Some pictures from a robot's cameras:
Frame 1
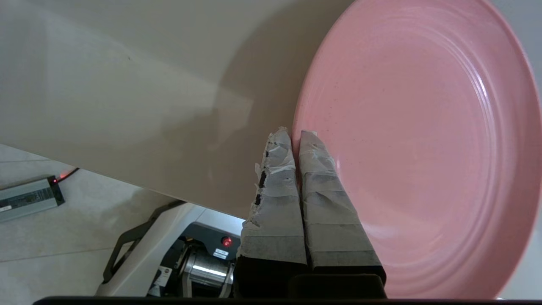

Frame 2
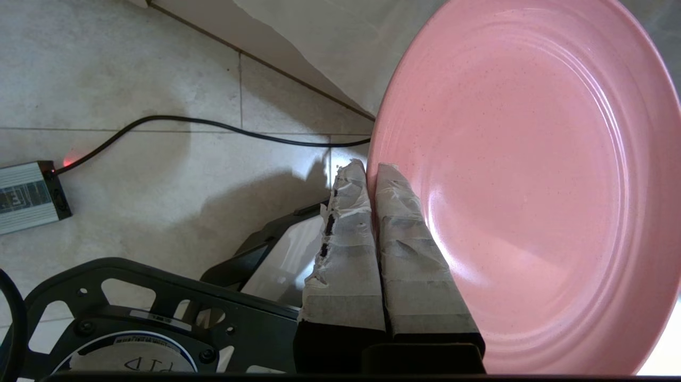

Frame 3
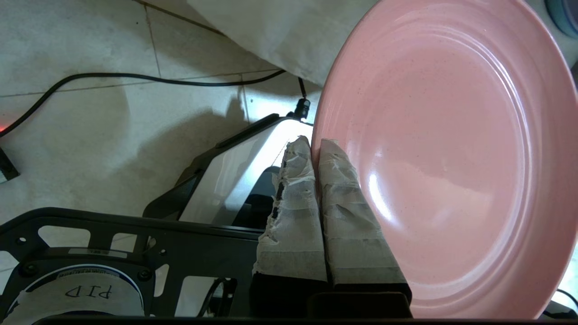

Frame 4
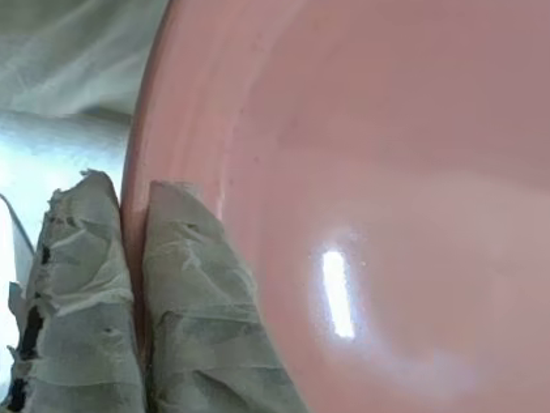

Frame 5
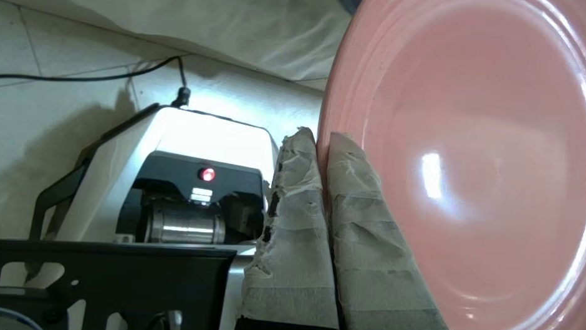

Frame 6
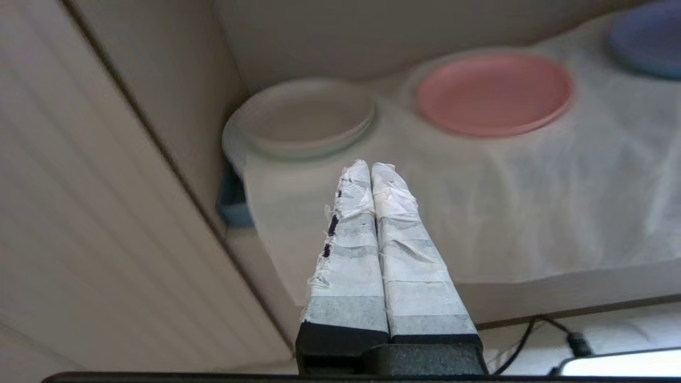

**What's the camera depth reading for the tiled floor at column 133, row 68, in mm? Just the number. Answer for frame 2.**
612

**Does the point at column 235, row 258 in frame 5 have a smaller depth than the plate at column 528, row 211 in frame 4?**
No

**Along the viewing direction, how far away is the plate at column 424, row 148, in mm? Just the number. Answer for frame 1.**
187

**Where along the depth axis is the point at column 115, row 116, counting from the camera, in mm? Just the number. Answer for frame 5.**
963

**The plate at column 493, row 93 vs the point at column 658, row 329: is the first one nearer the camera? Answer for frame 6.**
Yes

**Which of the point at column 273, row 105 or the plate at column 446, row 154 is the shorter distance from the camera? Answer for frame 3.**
plate at column 446, row 154

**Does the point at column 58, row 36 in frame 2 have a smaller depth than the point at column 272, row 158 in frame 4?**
No

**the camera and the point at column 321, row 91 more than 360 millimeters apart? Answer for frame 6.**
Yes

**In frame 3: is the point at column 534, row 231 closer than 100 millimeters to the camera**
No

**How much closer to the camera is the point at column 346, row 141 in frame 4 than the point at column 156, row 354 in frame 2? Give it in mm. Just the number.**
32

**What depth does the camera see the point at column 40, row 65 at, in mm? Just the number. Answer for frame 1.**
133

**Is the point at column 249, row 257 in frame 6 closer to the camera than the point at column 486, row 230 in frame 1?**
No

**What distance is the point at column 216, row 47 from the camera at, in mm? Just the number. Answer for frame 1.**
155

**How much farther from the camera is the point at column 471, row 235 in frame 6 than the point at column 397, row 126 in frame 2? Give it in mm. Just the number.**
323

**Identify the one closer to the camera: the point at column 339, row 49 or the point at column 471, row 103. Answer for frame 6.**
point at column 471, row 103

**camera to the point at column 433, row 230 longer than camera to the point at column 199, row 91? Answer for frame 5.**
No

